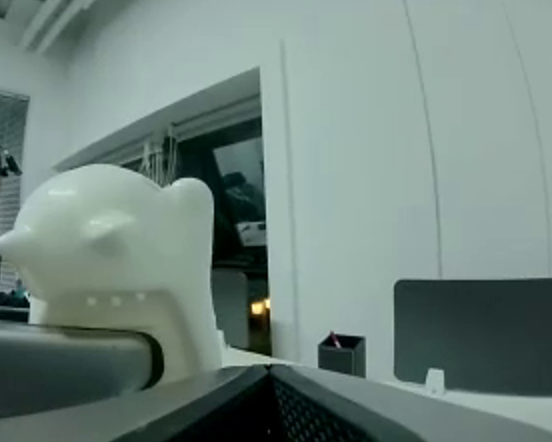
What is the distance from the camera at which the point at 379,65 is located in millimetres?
859

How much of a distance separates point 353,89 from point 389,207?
15.58 inches

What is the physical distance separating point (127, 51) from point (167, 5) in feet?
1.334

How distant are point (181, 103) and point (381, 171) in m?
0.996

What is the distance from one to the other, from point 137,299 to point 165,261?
0.067 feet

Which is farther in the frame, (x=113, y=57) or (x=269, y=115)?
(x=113, y=57)

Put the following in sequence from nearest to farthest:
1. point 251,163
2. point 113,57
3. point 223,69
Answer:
point 223,69 < point 251,163 < point 113,57

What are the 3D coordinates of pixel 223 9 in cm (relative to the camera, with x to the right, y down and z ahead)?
(-24.7, -99.1, 121.5)

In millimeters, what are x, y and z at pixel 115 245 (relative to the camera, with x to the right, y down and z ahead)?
(-54, 8, 94)

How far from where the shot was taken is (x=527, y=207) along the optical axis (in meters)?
0.656

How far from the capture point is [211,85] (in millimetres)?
1221

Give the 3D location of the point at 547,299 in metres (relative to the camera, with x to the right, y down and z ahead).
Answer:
(0.495, 0.148, 0.440)

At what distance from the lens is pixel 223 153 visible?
1.528 meters

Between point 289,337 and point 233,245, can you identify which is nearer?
point 289,337

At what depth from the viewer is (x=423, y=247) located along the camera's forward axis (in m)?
0.799

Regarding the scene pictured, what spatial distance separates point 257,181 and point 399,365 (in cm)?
102.6

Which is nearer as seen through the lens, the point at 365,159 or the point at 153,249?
the point at 153,249

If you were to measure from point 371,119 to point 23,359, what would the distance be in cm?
95.1

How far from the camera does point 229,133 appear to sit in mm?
1472

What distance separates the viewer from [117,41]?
5.641ft

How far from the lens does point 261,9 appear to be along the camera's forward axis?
1.099 metres

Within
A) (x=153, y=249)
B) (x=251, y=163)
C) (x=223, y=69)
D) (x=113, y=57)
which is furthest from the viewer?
(x=113, y=57)

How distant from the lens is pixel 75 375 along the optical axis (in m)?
0.094
